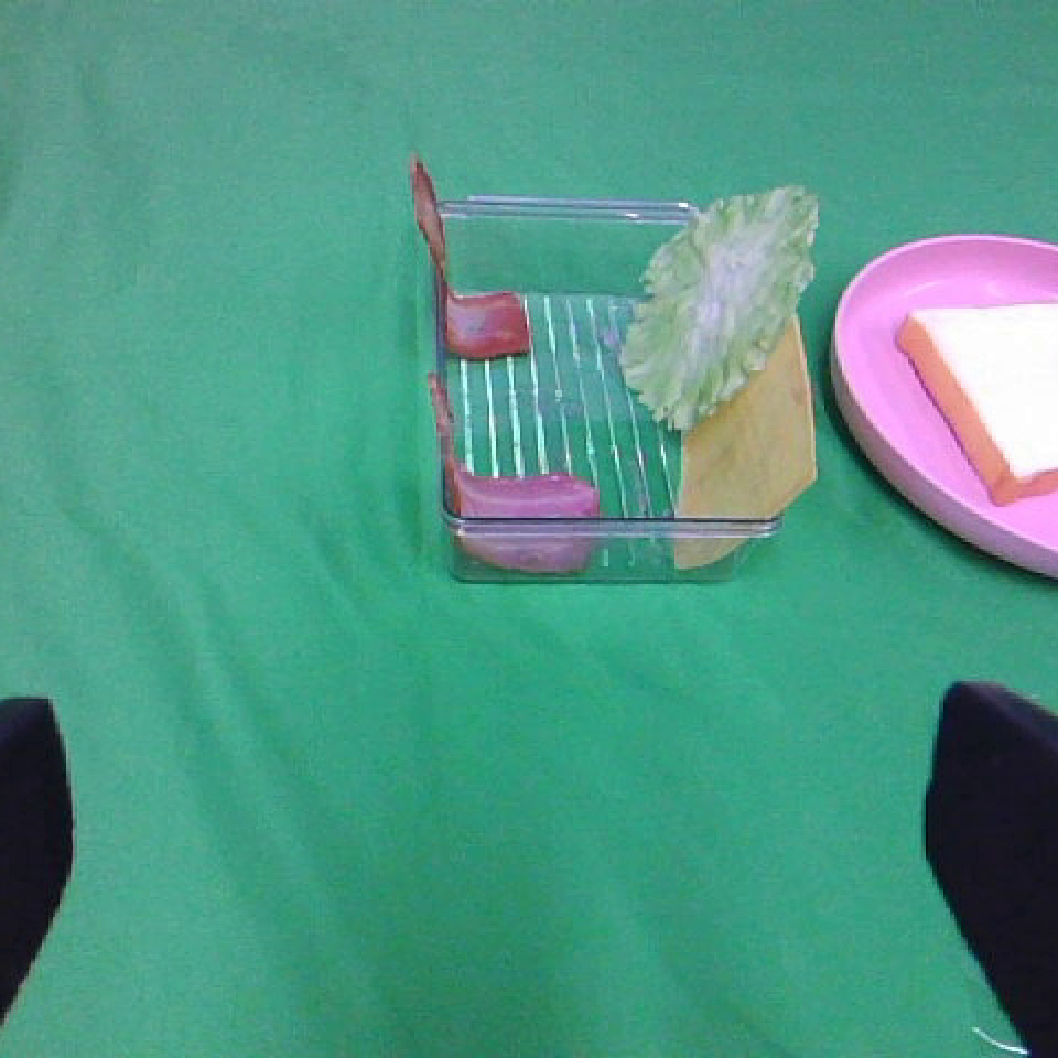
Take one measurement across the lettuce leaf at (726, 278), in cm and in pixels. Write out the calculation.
Physical size ≈ 11.3 cm
Edges: (656, 420), (770, 191)
Size in pixels = √((770 − 656)² + (420 − 191)²) = 256 px
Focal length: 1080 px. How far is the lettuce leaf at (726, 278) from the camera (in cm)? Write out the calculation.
Depth = focal length × physical size ÷ size in pixels = 1080 × 11.3 ÷ 256 = 47.7 cm
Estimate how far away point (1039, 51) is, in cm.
74.3
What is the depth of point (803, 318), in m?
0.557
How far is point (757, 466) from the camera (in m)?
0.434
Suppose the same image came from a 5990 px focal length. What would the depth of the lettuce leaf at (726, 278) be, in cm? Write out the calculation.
Depth = focal length × physical size ÷ size in pixels = 5990 × 11.3 ÷ 256 = 264.4 cm
